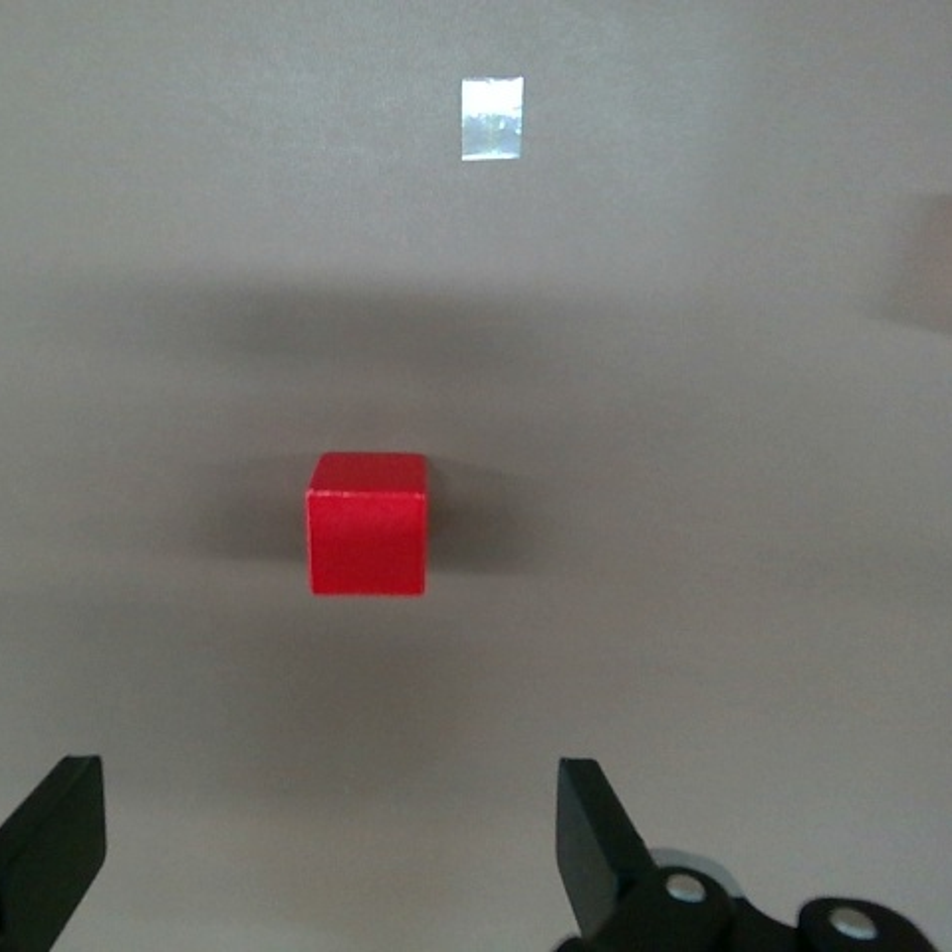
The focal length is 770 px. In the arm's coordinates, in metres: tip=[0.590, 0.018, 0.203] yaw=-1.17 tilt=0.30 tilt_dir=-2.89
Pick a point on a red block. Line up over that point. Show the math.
Red block: pixel (367, 496)
Going straight down, the gripper lands at: (371, 490)
Offset right in the picture ≈ -0.002 m
Offset up in the picture ≈ -0.001 m
Picture right, in the arm's axes = (cos(yaw), sin(yaw)) = (cos(-1.17), sin(-1.17)) = (0.390, -0.921)
Picture up, in the arm's axes = (-sin(yaw), cos(yaw)) = (0.921, 0.390)
Move = offset right × picture right + offset up × picture up = -0.002 × (0.390, -0.921) + (-0.001) × (0.921, 0.390) = (-0.002, 0.001) m
New position = tip + move = (0.590, 0.018) + (-0.002, 0.001) = (0.588, 0.019) m
Distance to move = √((-0.002)² + 0.001²) = 0.002 m
Lined up before the move (within 0.02 m)? 0.002 < 0.02, so yes
